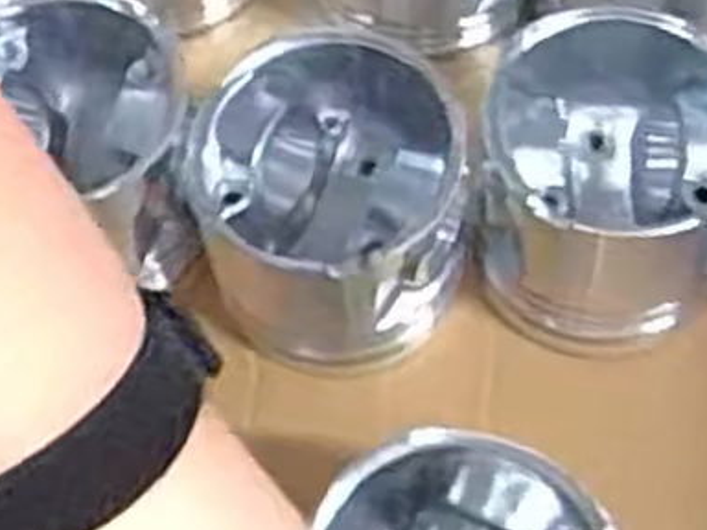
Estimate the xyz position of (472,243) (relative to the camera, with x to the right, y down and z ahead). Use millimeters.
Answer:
(45, -8, 533)

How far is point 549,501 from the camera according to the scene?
1.415 ft

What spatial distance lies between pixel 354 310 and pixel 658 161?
125mm

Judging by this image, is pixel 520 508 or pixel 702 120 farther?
pixel 702 120

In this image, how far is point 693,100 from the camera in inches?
19.22

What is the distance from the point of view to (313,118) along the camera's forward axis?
516 mm

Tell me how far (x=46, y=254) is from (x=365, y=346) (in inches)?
10.62

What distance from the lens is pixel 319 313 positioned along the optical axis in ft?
1.665

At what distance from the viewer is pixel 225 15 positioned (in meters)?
0.614

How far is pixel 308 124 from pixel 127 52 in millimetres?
72

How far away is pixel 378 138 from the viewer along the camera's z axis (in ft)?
1.760

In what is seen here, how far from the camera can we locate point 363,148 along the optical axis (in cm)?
53.7

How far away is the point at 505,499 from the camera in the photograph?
0.430m

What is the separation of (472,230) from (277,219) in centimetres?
7.6

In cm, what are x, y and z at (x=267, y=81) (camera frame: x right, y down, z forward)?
(-3.1, -6.6, 50.9)

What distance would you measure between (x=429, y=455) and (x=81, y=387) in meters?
0.195

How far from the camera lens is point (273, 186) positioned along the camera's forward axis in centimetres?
51.2

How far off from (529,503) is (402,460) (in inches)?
1.61

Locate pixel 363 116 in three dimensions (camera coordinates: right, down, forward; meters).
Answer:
(0.004, -0.056, 0.533)
